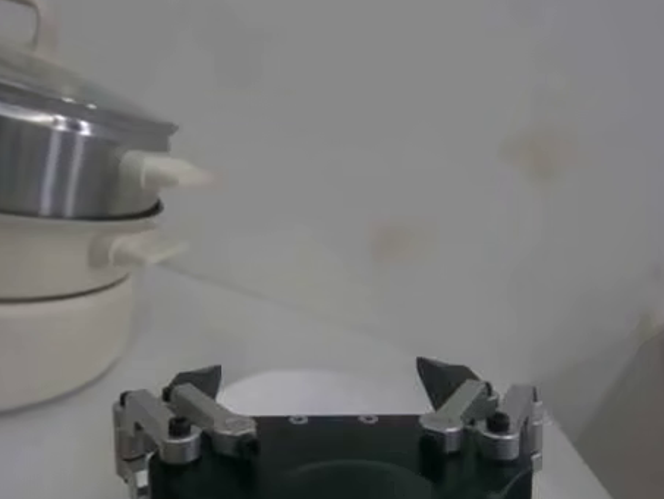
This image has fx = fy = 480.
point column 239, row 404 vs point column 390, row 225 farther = point column 390, row 225
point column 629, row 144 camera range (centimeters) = 66.2
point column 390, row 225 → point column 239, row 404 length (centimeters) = 37.7
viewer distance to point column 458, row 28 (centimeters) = 65.2
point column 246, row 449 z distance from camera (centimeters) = 13.9
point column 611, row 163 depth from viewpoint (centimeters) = 66.8
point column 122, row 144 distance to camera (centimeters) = 32.1
